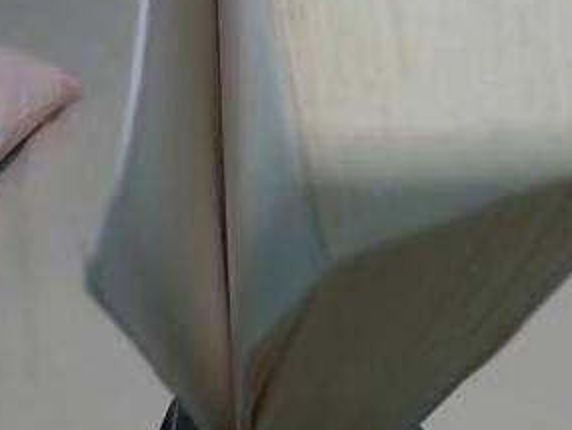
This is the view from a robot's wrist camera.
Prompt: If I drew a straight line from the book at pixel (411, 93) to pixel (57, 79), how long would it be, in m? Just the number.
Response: 0.788

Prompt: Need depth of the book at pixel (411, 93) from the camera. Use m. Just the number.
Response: 0.052

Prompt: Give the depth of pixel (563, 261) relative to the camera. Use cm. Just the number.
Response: 5.5

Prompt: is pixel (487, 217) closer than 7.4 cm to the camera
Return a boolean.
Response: true

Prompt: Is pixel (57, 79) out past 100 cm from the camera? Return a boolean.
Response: false

